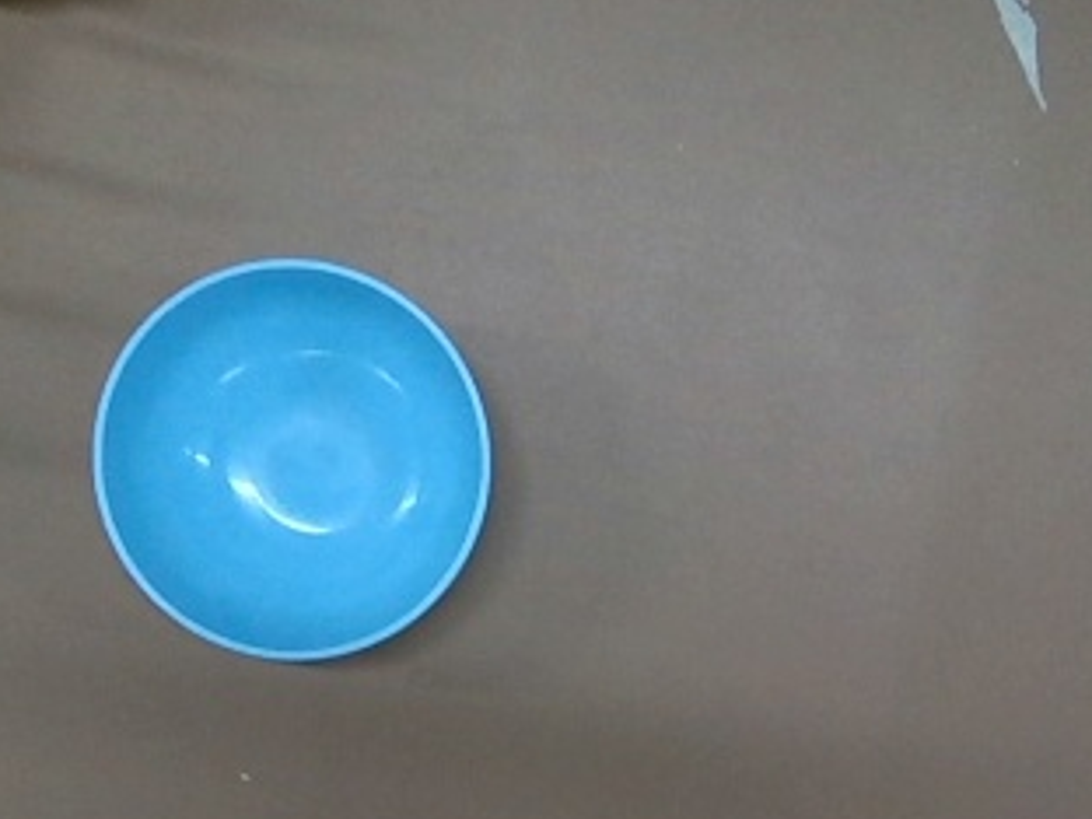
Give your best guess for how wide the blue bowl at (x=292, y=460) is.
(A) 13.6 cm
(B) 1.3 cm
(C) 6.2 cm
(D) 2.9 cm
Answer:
(A) 13.6 cm
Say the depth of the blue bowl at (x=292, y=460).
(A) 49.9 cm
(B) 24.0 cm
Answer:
(A) 49.9 cm
